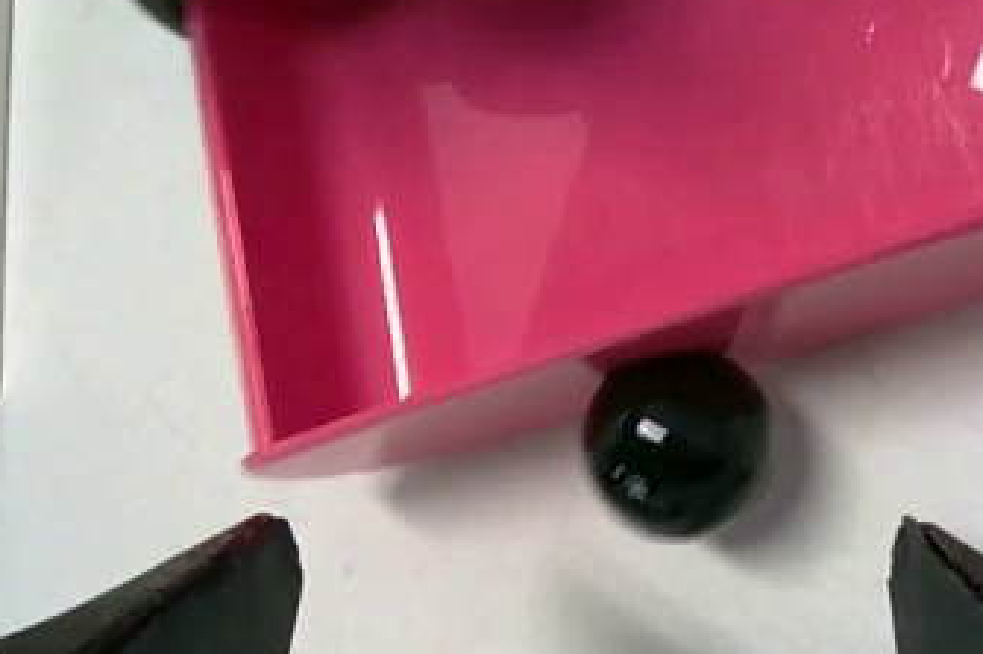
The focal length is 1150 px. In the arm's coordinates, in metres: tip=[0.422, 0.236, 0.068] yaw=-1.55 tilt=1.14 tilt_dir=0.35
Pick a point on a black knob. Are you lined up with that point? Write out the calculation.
Black knob: pixel (679, 438)
Where the gripper would land if lowered vertically: (792, 561)
Gap right in the picture ≈ -0.002 m
Gap up in the picture ≈ 0.017 m
Picture right, in the arm's axes = (cos(yaw), sin(yaw)) = (cos(-1.55), sin(-1.55)) = (0.021, -1.000)
Picture up, in the arm's axes = (-sin(yaw), cos(yaw)) = (1.000, 0.021)
Move = gap right * picture right + gap up * picture up = -0.002 * (0.021, -1.000) + 0.017 * (1.000, 0.021) = (0.017, 0.002) m
New position = tip + move = (0.422, 0.236) + (0.017, 0.002) = (0.439, 0.238) m
Length of the move = sqrt(0.017^2 + 0.002^2) = 0.017 m
Lined up (within 0.02 m)? 0.017 < 0.02, so yes
